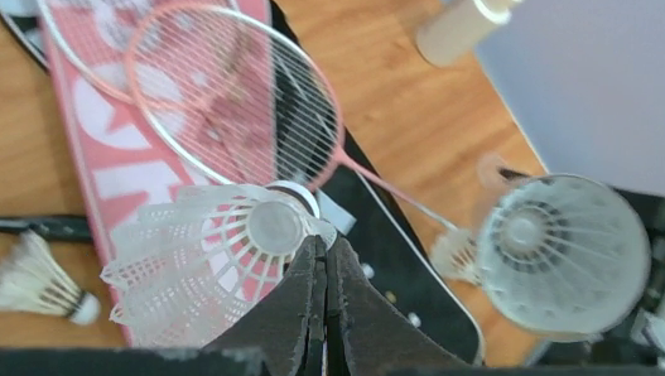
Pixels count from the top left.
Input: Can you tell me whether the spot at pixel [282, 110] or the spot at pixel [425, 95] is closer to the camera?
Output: the spot at pixel [282, 110]
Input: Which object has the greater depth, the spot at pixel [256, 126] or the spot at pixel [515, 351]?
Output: the spot at pixel [515, 351]
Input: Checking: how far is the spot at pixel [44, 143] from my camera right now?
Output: 49.4 cm
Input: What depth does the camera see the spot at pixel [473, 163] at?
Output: 77.4 cm
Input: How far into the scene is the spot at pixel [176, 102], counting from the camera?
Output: 53.5 cm
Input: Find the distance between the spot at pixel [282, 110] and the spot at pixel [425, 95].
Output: 25.7 cm
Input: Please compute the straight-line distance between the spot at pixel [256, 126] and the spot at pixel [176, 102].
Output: 8.5 cm
